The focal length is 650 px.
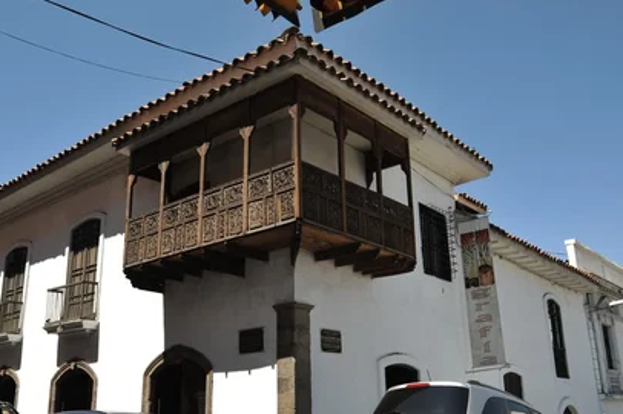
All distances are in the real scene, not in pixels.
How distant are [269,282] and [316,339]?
137cm

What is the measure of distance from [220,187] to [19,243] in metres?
10.1

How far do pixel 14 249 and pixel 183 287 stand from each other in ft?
26.9

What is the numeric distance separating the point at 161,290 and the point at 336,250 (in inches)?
174

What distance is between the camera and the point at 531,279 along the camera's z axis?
21215mm

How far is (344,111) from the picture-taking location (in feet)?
41.1

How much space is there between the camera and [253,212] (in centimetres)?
1129

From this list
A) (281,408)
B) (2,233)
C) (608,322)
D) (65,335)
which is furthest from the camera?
(608,322)

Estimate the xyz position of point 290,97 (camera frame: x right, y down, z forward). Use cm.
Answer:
(-37, -195, 1161)

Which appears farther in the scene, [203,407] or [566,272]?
[566,272]

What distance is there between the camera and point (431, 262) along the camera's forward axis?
53.8 ft

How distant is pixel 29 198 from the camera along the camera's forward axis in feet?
62.4

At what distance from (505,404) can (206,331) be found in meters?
6.60

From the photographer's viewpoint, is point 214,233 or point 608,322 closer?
point 214,233

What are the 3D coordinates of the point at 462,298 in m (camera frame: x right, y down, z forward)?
(3.91, 2.37, 17.03)

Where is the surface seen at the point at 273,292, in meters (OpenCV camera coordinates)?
(-0.70, 1.58, 12.03)

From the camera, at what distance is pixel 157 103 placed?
48.1 feet

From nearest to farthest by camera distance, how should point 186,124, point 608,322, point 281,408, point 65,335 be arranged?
point 281,408 < point 186,124 < point 65,335 < point 608,322

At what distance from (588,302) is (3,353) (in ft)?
65.9

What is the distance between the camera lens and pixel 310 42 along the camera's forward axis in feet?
39.5

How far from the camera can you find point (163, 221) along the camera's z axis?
12.9 meters

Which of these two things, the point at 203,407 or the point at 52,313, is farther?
the point at 52,313

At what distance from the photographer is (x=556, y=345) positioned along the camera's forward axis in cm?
2141
